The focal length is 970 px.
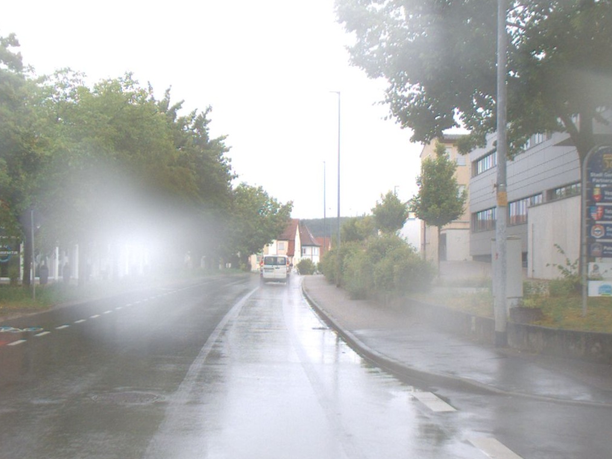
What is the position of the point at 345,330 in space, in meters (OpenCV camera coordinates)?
(0.83, 2.01, 20.37)

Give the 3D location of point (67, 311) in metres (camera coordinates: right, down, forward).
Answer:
(-6.49, 2.13, 26.15)

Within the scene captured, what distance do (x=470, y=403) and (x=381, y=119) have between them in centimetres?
950

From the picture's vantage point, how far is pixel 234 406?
32.8 feet

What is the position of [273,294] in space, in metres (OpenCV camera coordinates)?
(-2.01, 3.80, 59.96)

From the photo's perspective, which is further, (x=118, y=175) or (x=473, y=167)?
(x=473, y=167)

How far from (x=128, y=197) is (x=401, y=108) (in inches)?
720

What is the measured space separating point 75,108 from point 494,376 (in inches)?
840

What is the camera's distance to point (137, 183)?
111 ft

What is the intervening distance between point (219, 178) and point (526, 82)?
48916mm

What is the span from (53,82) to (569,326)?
20363 mm

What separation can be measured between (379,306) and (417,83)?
12796 mm

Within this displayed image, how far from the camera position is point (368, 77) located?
18.6 m

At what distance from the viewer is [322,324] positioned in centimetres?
2380

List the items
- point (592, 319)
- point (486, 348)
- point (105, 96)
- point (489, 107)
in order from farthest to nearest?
point (105, 96)
point (489, 107)
point (486, 348)
point (592, 319)

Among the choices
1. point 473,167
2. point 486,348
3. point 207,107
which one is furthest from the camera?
point 473,167

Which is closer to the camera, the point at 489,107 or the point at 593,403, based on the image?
the point at 593,403

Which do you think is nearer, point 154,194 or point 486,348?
point 486,348

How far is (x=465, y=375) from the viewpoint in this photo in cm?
1239

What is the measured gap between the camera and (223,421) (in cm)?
934

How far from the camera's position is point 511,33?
18304 millimetres

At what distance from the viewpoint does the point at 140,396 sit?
1075 centimetres

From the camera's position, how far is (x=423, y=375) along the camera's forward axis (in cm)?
1292
